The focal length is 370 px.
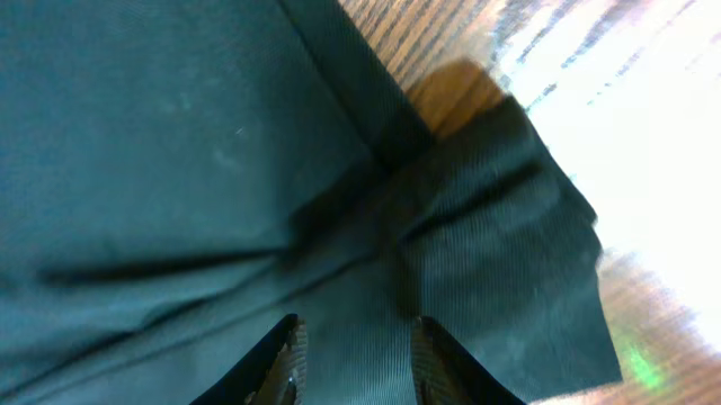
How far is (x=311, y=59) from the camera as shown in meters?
0.094

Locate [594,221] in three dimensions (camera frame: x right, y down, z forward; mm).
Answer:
(72, 6, 110)

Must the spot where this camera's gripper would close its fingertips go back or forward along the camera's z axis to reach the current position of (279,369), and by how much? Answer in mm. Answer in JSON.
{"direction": "back", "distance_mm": 23}

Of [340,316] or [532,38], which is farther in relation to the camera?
[340,316]

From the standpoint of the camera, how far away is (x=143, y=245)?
127 millimetres

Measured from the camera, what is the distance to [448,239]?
0.105 meters

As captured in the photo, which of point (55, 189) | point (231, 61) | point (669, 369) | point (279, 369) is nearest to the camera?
point (279, 369)

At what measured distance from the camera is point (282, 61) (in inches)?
3.68

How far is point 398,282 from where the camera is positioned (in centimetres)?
11.5

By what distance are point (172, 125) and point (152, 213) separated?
0.034 metres

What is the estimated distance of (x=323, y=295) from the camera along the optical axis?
0.126 m

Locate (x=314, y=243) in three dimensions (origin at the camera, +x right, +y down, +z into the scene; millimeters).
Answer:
(-14, 14, 119)

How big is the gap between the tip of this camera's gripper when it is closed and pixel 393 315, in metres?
0.027

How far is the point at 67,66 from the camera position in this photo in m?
0.097

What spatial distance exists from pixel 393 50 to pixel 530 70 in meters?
0.034

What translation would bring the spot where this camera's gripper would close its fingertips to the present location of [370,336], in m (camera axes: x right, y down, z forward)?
(0.004, 0.011, 0.028)

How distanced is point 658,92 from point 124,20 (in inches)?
5.26

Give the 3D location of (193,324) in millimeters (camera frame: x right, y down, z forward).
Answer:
(-64, 48, 141)

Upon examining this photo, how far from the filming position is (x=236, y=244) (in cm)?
12.3

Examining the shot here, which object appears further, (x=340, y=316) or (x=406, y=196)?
(x=340, y=316)

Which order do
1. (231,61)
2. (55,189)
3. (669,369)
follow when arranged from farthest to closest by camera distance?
(669,369) > (55,189) > (231,61)

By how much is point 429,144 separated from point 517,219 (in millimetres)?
33

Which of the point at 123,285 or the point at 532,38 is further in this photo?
the point at 123,285

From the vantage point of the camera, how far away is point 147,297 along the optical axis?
13.4 cm

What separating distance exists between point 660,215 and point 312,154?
106mm

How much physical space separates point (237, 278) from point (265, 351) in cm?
6.4

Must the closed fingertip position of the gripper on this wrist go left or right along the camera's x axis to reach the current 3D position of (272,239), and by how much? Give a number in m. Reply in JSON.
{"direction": "left", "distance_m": 0.028}
